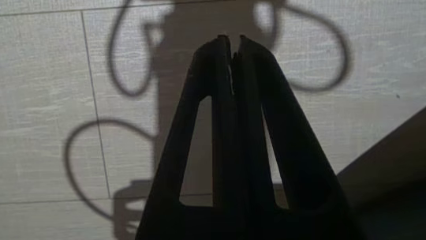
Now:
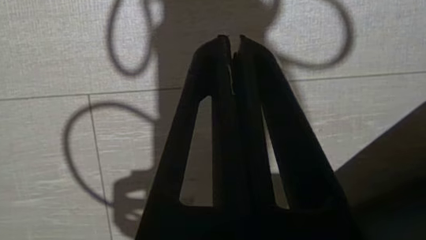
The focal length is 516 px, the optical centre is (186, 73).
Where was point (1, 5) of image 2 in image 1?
out of view
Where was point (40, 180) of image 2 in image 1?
[30, 107]
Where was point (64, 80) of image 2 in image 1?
out of view
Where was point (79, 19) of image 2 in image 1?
out of view
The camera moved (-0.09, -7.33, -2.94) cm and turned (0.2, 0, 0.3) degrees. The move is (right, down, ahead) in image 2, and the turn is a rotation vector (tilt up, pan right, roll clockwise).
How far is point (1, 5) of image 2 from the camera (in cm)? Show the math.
Match in image 1: out of view, so can't triangulate
Depth ≈ 45.7 cm
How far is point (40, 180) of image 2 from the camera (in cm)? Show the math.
Match in image 1: (30, 107)
Lens distortion: small
Corrected for the turn = (30, 107) rotated by (-0.2, 0, -0.3) degrees = (30, 110)
Parallax in y = 110 - 180 = -70 px
Pixels from centre = 110 - 73 = 37 px
Depth = (focal length * move down - pixels from centre * move ahead) / parallax = (516 * (-7.33) - 37 * (-2.94)) / (-70) = (-3782.28 - (-108.78)) / (-70) = -3673.5 / (-70) = 52.5 cm
